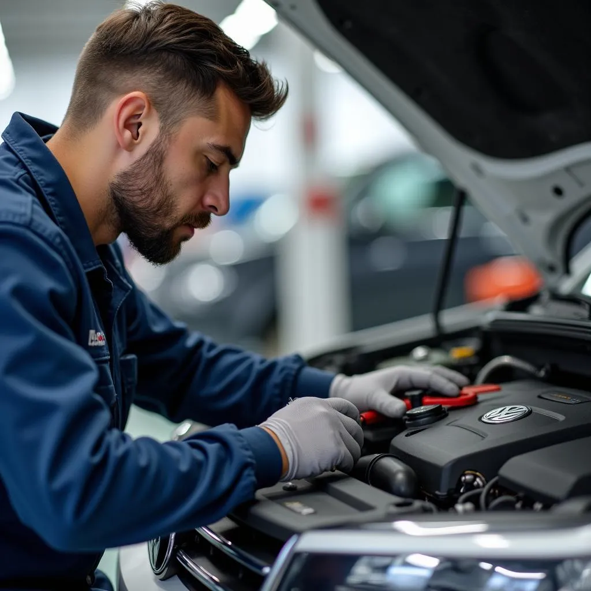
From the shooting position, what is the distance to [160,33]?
1126mm

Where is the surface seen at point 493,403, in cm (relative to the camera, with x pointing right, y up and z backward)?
(34, -18, -122)

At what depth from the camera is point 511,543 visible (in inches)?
28.8

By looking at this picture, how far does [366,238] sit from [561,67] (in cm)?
318

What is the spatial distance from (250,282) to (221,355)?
2.85 meters

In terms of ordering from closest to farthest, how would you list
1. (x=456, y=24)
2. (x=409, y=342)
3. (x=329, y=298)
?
1. (x=456, y=24)
2. (x=409, y=342)
3. (x=329, y=298)

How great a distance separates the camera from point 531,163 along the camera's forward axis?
1.59 meters

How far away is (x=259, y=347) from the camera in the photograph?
14.7ft

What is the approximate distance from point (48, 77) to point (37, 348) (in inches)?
259

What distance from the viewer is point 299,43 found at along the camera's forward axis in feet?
13.0

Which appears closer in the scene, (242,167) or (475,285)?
(475,285)

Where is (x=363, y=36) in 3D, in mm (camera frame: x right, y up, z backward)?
(136, 519, -1432)

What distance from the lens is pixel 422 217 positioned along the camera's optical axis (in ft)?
15.0

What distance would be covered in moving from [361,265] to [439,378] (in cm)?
319

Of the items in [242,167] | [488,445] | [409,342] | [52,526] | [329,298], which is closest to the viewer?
[52,526]

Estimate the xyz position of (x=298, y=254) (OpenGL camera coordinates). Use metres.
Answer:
(0.02, 0.24, -4.23)

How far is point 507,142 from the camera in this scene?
1.59m

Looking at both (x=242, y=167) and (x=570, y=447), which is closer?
(x=570, y=447)

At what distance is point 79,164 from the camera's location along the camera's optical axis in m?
1.13

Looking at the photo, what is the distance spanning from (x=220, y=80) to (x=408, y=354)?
2.96 feet

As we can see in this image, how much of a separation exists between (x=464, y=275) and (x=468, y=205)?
51cm

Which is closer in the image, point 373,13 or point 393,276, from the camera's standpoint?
point 373,13

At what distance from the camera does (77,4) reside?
5445 millimetres
